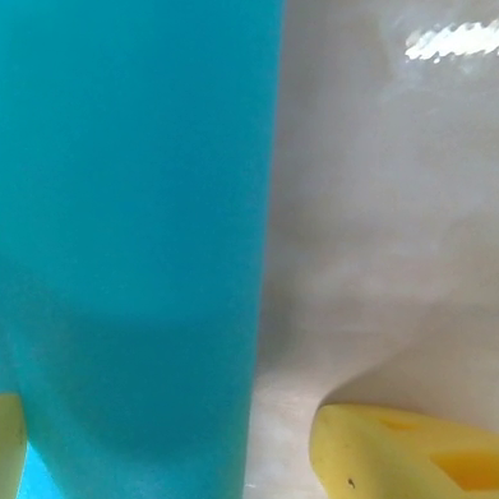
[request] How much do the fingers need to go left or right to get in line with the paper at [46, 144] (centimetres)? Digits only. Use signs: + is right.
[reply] -1.9
